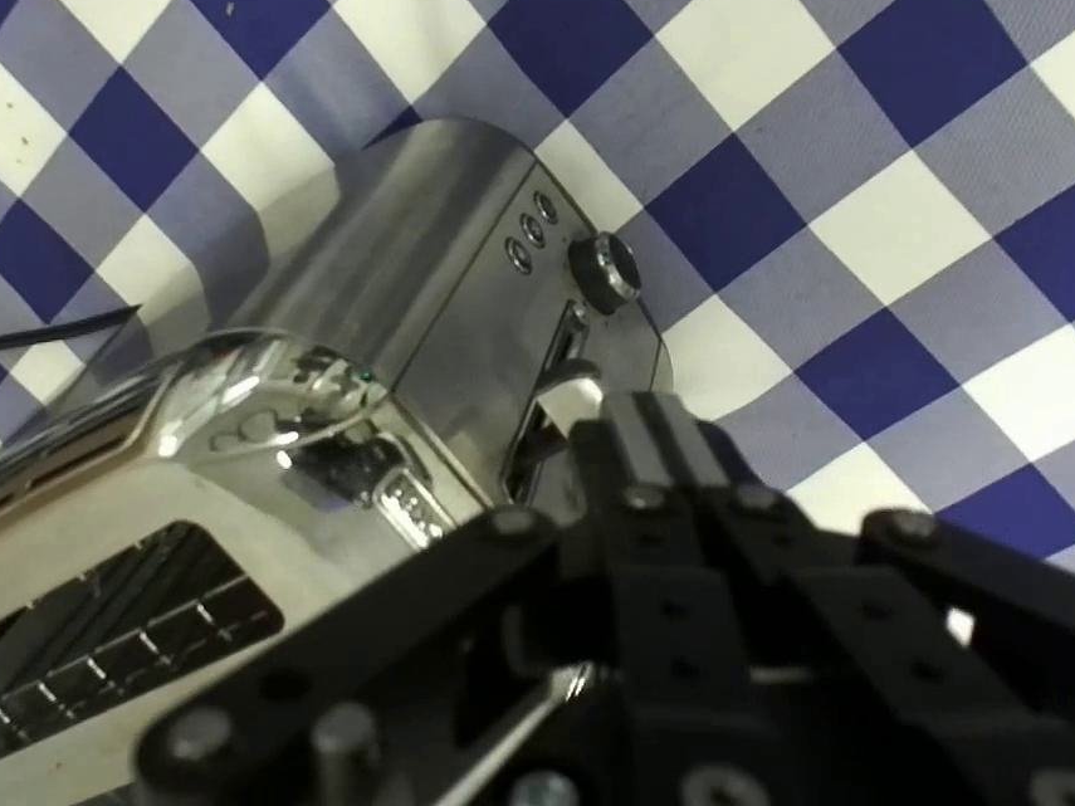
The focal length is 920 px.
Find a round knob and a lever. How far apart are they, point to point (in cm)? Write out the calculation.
Round knob: pixel (606, 270), depth ≈ 30.6 cm
Lever: pixel (573, 390), depth ≈ 22.8 cm
Gap in the image plane ≈ 4.2 cm
Depth gap = 30.6 - 22.8 = 7.8 cm
Distance = √(gap in the image plane² + depth gap²) = √(4.2² + 7.8²) = 8.9 cm
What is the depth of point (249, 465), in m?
0.197
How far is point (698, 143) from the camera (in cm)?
33.3
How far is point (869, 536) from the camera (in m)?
0.123
